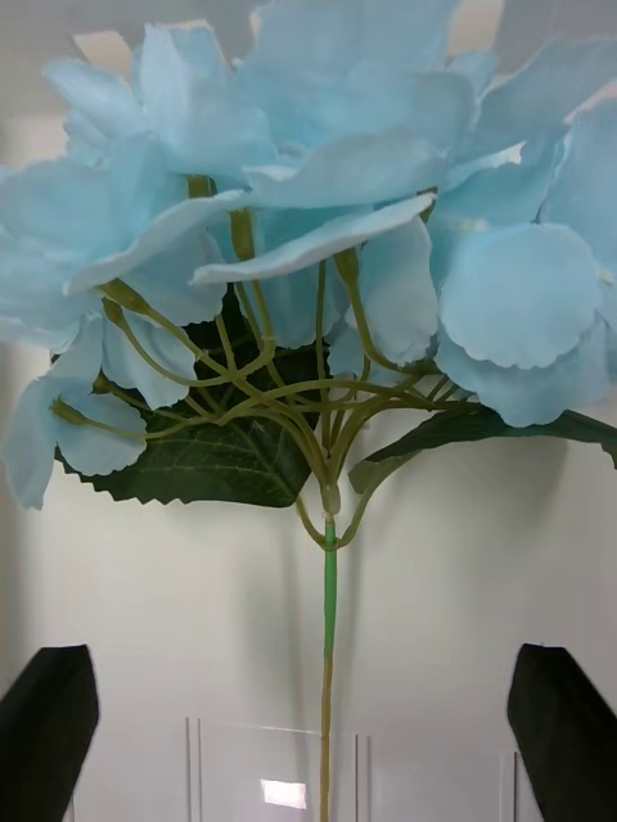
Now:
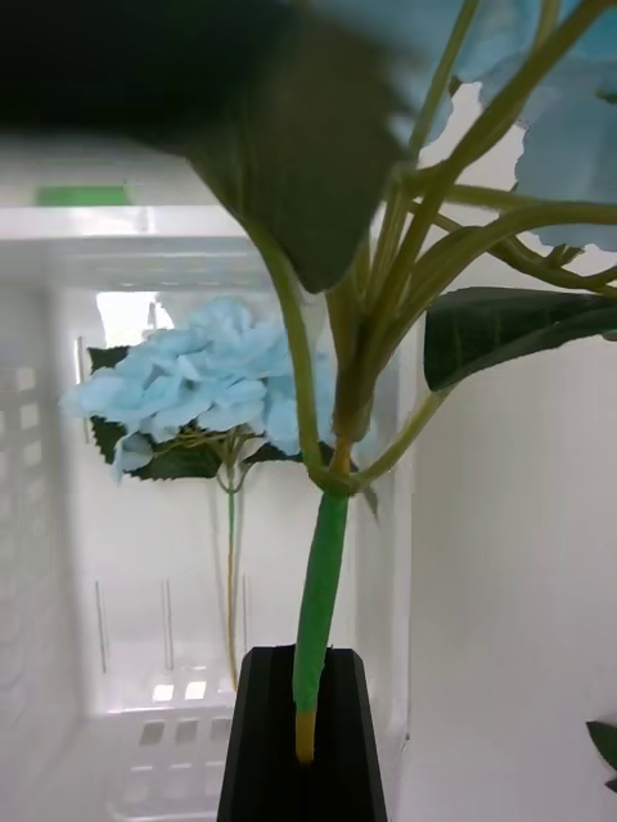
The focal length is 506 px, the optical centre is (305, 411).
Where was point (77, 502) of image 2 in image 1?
[31, 544]
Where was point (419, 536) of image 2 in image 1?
out of view
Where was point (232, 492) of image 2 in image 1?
[332, 546]
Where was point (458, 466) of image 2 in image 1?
out of view
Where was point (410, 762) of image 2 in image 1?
out of view
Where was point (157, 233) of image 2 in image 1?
out of view
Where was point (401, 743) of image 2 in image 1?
out of view
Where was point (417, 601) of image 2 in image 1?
out of view
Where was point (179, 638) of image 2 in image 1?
out of view
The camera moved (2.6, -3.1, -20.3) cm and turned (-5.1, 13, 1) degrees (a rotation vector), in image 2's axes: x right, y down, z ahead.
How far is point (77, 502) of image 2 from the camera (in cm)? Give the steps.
In image 1: (31, 544)
Lens distortion: small
Corrected for the turn = (31, 544) rotated by (5.1, -13, -1) degrees = (-130, 521)
Parallax in x = -130 - 77 = -207 px
Pixels from centre = -130 - 305 = -435 px
Depth = (focal length * move right - pixels from centre * move ahead) / parallax = (506 * 2.6 - (-435) * (-20.3)) / (-207) = (1315.6 - 8830.5) / (-207) = -7514.9 / (-207) = 36.3 cm
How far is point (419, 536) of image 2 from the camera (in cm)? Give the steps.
In image 1: out of view, so can't triangulate
Depth ~ 39.5 cm
